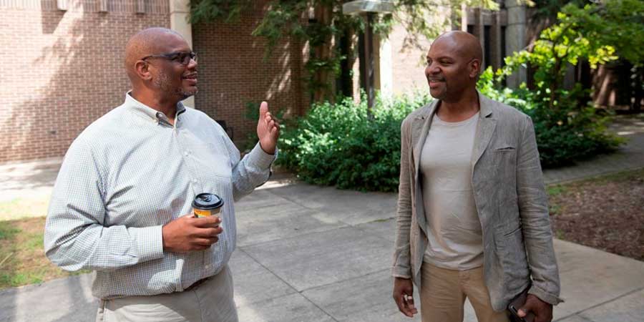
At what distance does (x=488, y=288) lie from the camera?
2.44 meters

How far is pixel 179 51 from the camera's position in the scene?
2.23 m

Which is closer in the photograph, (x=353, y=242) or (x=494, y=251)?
(x=494, y=251)

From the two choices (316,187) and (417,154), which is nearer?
(417,154)

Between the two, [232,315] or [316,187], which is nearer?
[232,315]

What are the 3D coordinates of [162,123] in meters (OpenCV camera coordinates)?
(-0.64, -0.15, 2.27)

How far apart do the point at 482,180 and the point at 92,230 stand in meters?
1.54

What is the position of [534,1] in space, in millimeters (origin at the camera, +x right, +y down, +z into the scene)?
(8481, -6343, 22656)

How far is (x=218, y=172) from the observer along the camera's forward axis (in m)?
2.33

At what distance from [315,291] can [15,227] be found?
4.63 m

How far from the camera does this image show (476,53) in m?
2.56

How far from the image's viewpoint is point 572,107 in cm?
1220

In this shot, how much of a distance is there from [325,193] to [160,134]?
24.0 ft

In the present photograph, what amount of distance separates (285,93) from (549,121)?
784 cm

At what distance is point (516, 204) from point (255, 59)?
14.4 m

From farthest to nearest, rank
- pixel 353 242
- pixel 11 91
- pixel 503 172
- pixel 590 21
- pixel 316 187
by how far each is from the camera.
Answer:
pixel 11 91 → pixel 316 187 → pixel 590 21 → pixel 353 242 → pixel 503 172

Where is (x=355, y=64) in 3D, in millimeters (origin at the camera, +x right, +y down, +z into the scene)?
(1048, -2989, 17531)

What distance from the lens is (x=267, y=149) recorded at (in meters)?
2.54

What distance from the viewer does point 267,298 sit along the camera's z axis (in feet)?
15.8

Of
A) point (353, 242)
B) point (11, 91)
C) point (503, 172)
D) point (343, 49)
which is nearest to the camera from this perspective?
point (503, 172)

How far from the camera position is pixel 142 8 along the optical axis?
1414 cm

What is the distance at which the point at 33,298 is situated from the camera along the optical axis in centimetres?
498

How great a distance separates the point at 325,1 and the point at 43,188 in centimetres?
698
